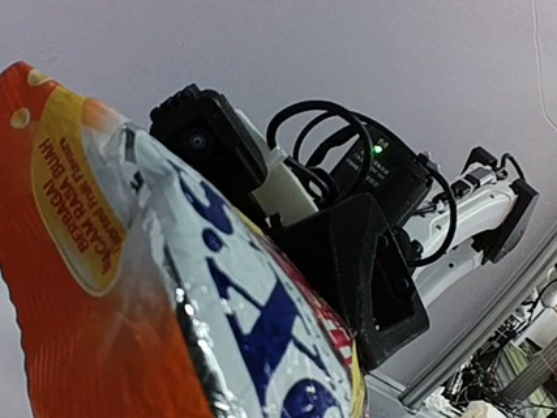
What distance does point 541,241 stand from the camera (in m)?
0.65

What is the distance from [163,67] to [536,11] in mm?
562

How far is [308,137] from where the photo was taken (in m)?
0.62

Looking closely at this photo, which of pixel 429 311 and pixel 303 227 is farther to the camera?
pixel 429 311

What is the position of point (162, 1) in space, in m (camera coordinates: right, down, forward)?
(-0.165, -0.304, 0.587)

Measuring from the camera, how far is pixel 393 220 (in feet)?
0.88

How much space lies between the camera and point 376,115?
24.29 inches

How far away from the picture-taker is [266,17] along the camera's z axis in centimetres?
58.6

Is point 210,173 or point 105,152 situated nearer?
point 105,152

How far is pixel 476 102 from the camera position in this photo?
597 millimetres

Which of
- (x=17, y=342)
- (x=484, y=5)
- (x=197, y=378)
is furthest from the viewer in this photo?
(x=484, y=5)

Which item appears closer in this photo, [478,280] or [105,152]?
[105,152]

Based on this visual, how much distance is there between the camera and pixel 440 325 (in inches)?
28.35

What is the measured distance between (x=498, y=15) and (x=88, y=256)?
661 millimetres

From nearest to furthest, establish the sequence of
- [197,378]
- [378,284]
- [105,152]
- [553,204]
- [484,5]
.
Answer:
[197,378]
[105,152]
[378,284]
[484,5]
[553,204]

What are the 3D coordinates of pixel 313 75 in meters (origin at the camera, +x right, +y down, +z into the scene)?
(0.050, -0.188, 0.607)

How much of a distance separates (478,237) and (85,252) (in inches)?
18.30

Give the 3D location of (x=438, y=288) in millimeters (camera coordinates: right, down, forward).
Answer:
(187, 90, 489)

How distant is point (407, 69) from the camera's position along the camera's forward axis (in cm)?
59.3

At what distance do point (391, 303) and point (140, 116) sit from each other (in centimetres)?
55.8

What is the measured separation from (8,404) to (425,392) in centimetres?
67.7

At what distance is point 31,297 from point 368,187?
0.22 m

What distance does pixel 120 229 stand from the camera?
3.04 inches
